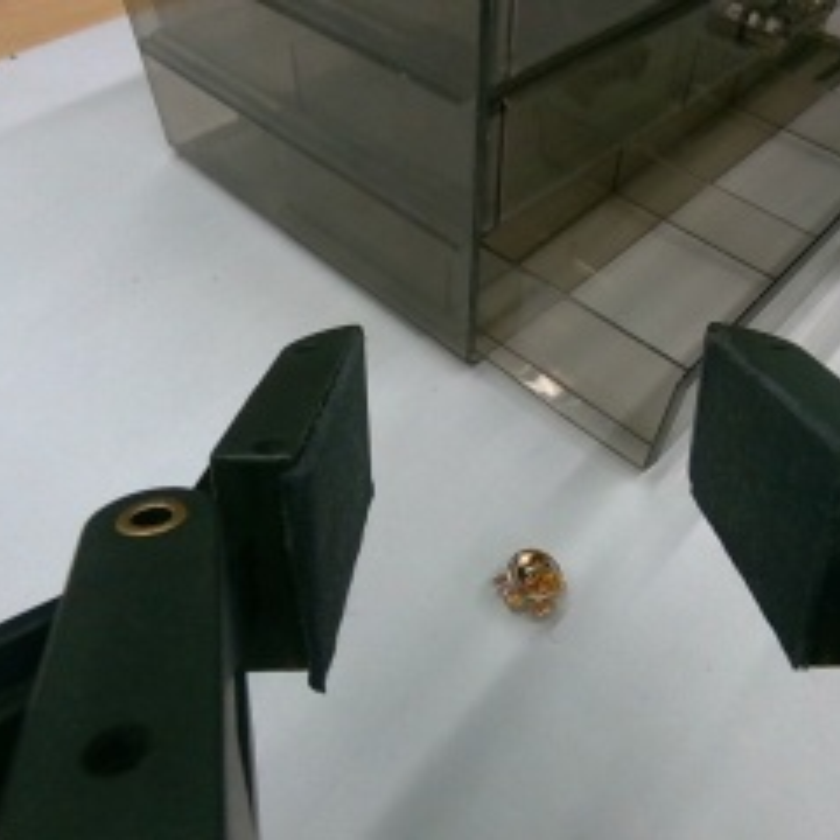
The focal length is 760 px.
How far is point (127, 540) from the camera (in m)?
0.068
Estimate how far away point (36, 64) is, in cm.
27.4
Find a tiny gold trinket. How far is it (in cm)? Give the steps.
Location: (530, 582)
Opposite edges: (509, 561), (556, 608)
Apparent size = sqrt((556 - 509)**2 + (608 - 561)**2) = 66 px
Real size ~ 1.3 cm
Depth = focal length * real size / apparent size = 760 * 1.3 / 66 = 15.0 cm
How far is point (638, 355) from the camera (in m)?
0.155
